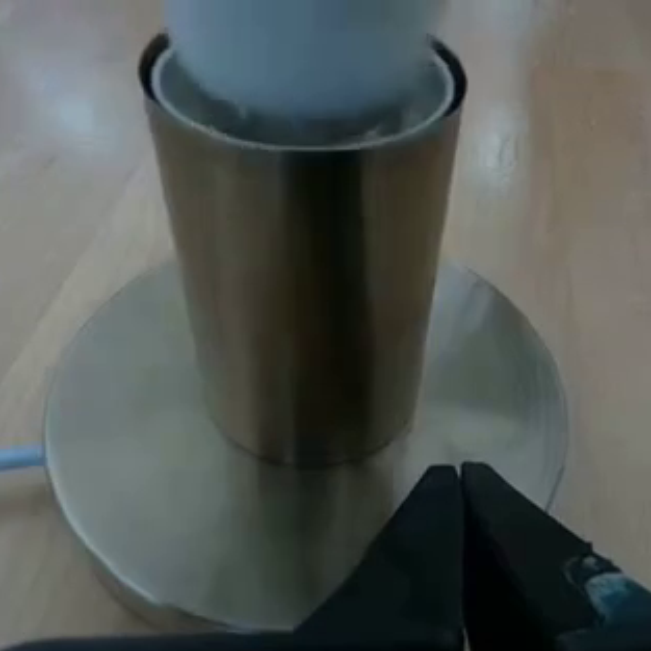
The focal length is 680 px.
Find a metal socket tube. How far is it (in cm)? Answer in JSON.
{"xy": [306, 219], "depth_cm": 8.7}
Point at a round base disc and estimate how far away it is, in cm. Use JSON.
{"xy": [223, 533], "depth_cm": 11.5}
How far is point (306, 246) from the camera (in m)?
0.09
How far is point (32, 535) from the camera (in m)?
0.12
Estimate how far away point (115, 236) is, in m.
0.18
